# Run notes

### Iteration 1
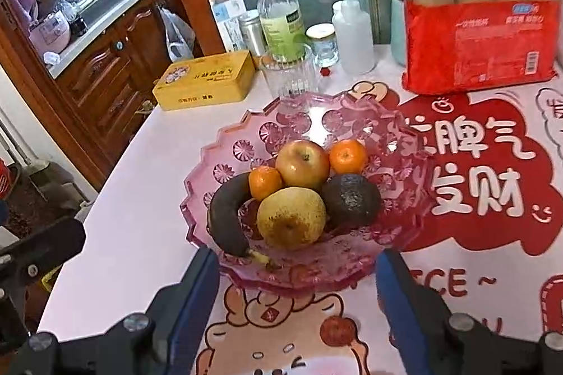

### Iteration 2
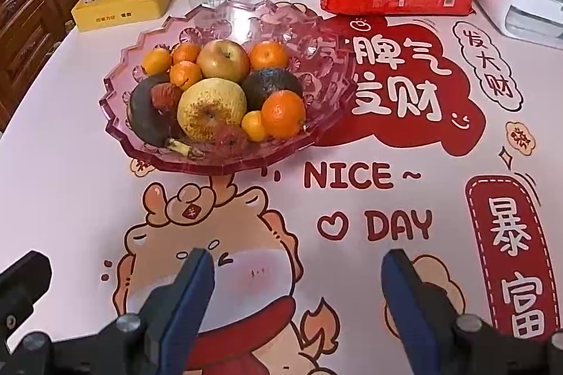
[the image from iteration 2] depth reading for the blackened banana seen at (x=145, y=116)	31.0cm
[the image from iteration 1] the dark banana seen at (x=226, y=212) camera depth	35.5cm
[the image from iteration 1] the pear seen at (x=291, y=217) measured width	7.3cm
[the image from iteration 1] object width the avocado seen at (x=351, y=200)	5.8cm
